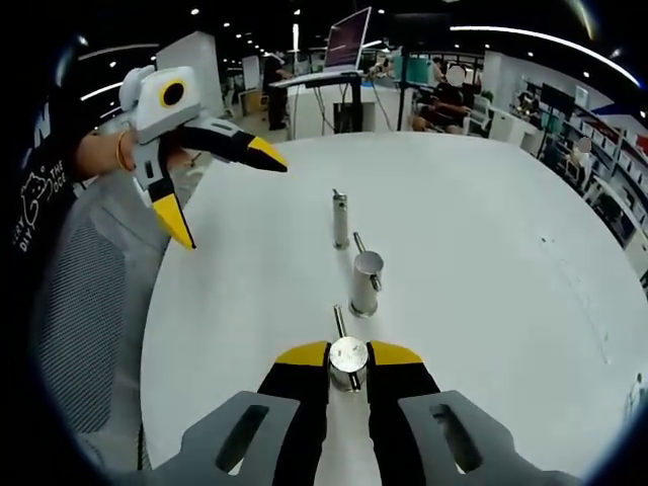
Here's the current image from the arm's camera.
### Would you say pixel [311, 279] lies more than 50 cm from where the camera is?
Nope

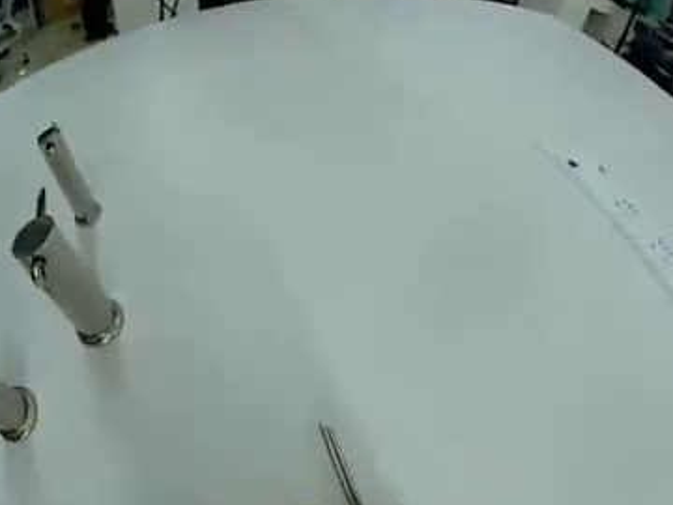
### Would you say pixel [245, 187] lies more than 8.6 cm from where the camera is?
Yep

